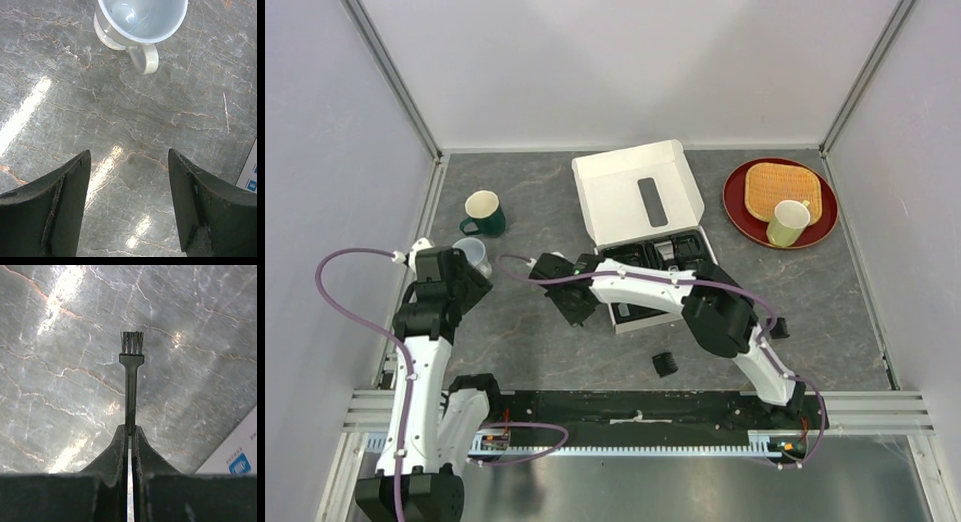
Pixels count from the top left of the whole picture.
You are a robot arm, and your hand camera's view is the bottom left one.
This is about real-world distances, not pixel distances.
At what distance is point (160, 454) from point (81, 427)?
2.66 inches

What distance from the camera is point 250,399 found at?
15.8 centimetres

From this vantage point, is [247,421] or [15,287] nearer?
[15,287]

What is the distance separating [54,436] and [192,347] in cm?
12.3

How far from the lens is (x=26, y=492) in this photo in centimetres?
3.3

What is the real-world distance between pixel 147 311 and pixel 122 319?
1.5 centimetres

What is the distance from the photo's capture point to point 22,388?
0.162 metres

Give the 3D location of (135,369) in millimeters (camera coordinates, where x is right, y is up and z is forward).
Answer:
(4, 13, 132)

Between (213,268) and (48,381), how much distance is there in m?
0.122

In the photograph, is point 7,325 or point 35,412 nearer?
point 7,325

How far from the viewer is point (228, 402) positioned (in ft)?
0.523

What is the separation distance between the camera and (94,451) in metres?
0.187

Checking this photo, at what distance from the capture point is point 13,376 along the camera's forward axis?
0.518 feet

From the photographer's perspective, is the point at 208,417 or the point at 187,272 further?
the point at 208,417

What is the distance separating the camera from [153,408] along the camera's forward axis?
0.541ft

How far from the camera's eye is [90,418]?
17.2 centimetres

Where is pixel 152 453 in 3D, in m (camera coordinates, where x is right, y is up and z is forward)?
(0.010, -0.025, 0.096)

